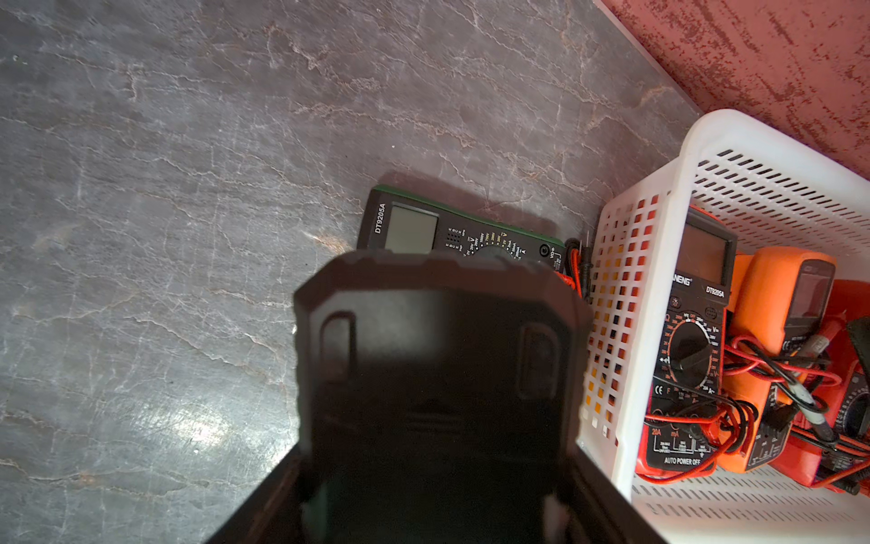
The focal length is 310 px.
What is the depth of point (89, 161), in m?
0.19
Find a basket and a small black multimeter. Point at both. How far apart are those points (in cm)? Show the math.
Basket: pixel (777, 191), depth ≈ 24.0 cm
Small black multimeter: pixel (409, 223), depth ≈ 22.1 cm
Gap in the image plane ≈ 28.9 cm
Depth gap = 24.0 − 22.1 = 1.9 cm
Straight-line distance = √(gap in the image plane² + depth gap²) = √(28.9² + 1.9²) = 29.0 cm
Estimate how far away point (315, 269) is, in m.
0.23
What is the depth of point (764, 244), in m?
0.31
